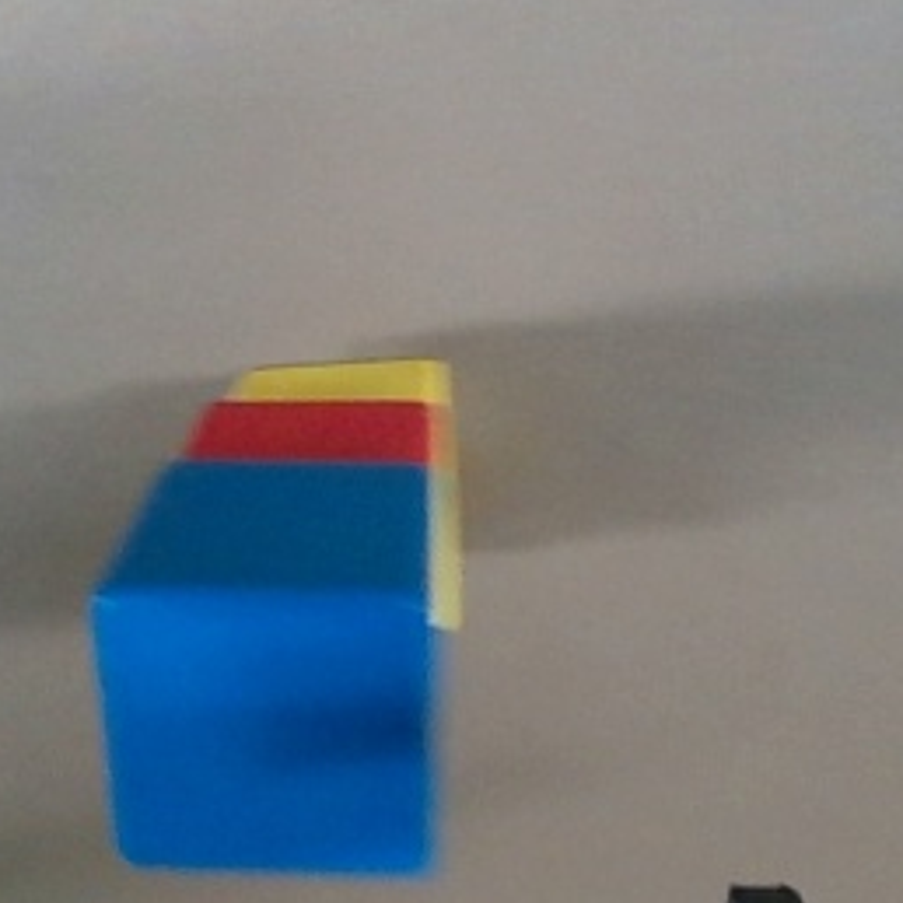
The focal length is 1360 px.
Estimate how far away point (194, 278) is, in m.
0.327
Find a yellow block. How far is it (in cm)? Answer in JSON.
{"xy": [344, 379], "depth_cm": 32.3}
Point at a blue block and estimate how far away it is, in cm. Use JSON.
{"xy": [264, 638], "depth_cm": 19.1}
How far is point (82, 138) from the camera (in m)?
0.316
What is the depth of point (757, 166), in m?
0.314
